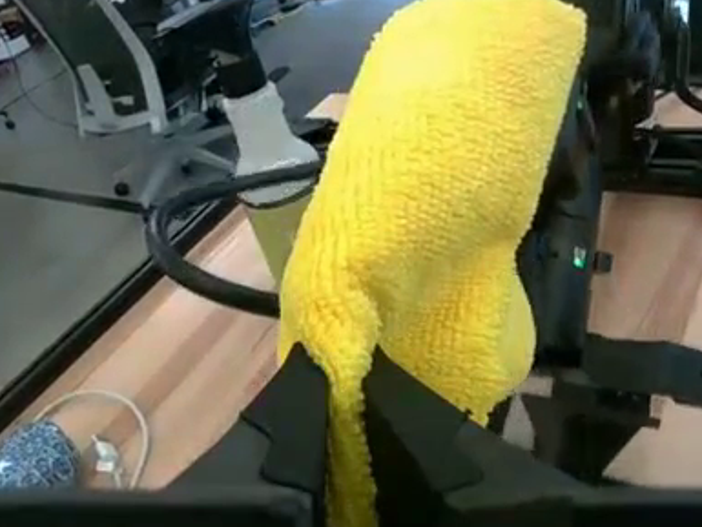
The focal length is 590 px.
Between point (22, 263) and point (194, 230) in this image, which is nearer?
point (194, 230)

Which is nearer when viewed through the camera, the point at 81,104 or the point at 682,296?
the point at 682,296

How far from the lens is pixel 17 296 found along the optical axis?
2209 mm

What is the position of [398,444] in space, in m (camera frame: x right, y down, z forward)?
(0.005, 0.021, 0.070)

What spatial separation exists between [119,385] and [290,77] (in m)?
2.93

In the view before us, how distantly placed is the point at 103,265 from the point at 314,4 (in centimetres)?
285.8

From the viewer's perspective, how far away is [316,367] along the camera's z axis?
0.09 metres

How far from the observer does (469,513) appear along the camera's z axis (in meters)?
0.05

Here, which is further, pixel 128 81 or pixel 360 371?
pixel 128 81

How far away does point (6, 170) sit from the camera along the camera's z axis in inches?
133.65

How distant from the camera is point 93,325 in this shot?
0.56 meters

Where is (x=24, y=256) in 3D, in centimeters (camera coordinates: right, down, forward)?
(-144.3, -3.3, 246.2)

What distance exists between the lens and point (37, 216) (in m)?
2.77

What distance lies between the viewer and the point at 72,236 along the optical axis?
2524 millimetres

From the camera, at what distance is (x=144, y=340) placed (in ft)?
1.79

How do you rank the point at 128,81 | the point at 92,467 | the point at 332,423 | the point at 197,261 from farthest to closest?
the point at 128,81
the point at 197,261
the point at 92,467
the point at 332,423

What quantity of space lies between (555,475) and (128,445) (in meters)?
0.44

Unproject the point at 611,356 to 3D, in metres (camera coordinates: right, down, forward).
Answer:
(0.110, 0.040, 0.264)

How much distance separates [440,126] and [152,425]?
41.7 cm

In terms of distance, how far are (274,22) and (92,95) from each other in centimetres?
213.3

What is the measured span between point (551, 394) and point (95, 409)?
0.38 m

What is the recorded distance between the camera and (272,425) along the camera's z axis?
71mm

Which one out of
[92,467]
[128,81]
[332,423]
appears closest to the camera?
[332,423]
